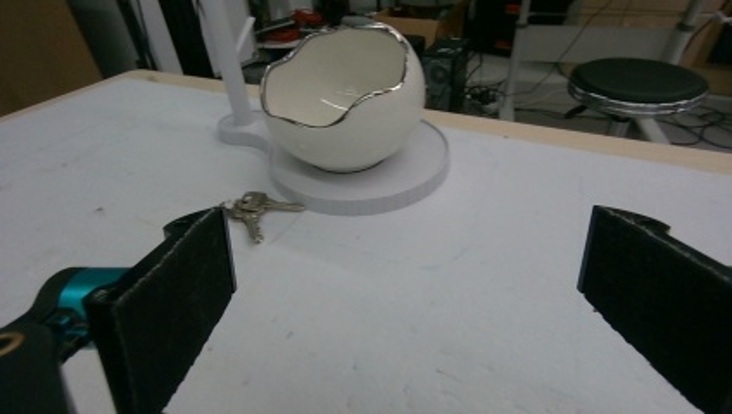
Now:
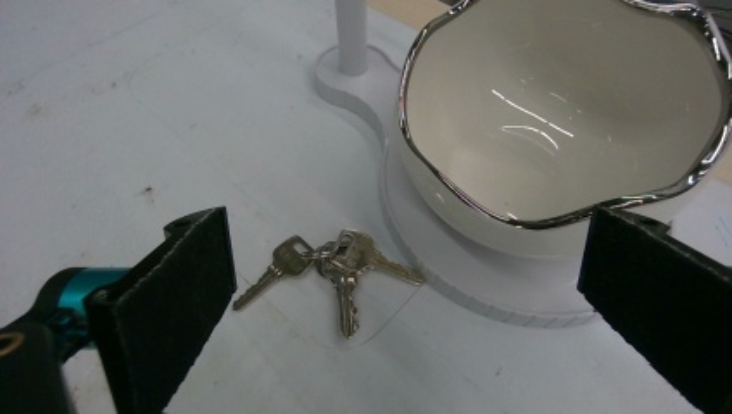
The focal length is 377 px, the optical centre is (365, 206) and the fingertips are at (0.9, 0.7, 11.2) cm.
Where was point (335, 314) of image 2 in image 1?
[246, 236]
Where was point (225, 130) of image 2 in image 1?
[157, 170]
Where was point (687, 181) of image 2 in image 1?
[398, 84]
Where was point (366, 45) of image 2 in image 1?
[251, 110]
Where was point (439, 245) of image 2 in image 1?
[308, 183]
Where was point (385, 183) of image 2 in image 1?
[272, 168]
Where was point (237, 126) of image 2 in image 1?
[166, 167]
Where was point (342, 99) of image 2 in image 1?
[239, 138]
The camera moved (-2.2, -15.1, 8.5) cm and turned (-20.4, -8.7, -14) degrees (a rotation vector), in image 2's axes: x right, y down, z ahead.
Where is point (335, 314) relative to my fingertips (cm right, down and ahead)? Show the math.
Match in image 1: (246, 236)
Lens distortion: small
With the camera's turn undone = (246, 236) rotated by (20.4, 8.7, 14) degrees = (315, 78)
Parallax in y = 78 − 314 = -236 px
Pixels from centre = 78 − 206 = -128 px
Depth = (focal length × move down − pixels from centre × move ahead) / parallax = (377 × (-15.1) − (-128) × 8.5) / (-236) = (-5692.7 − (-1088)) / (-236) = -4604.7 / (-236) = 19.5 cm
Right of the camera = (x − centre x) × depth / focal length = (335 − 365) × 19.5 / 377 = -1.6 cm
Down from the camera = (y − centre y) × depth / focal length = (314 − 206) × 19.5 / 377 = 5.6 cm
Offset = (right, down, depth) − fingertips = (-1.6, 5.6, 19.5) − (0.9, 0.7, 11.2) = (-2.5, 4.9, 8.3) cm
Between the fingers? no
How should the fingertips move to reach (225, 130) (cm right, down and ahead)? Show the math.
Match in image 1: (157, 170)
Lens distortion: small
With the camera's turn undone = (157, 170) rotated by (20.4, 8.7, 14) degrees = (238, -15)
Parallax in y = -15 − 130 = -145 px
Pixels from centre = -15 − 206 = -221 px
Depth = (focal length × move down − pixels from centre × move ahead) / parallax = (377 × (-15.1) − (-221) × 8.5) / (-145) = (-5692.7 − (-1878.5)) / (-145) = -3814.2 / (-145) = 26.3 cm
Right of the camera = (x − centre x) × depth / focal length = (225 − 365) × 26.3 / 377 = -9.8 cm
Down from the camera = (y − centre y) × depth / focal length = (130 − 206) × 26.3 / 377 = -5.3 cm
Offset = (right, down, depth) − fingertips = (-9.8, -5.3, 26.3) − (0.9, 0.7, 11.2) = (-10.7, -6.0, 15.1) cm
Between the fingers? no
